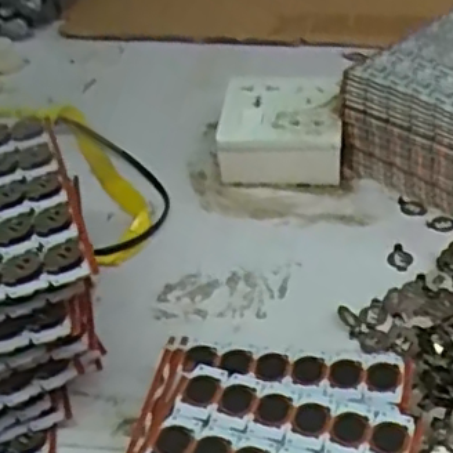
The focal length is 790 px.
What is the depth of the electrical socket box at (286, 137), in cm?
58.2
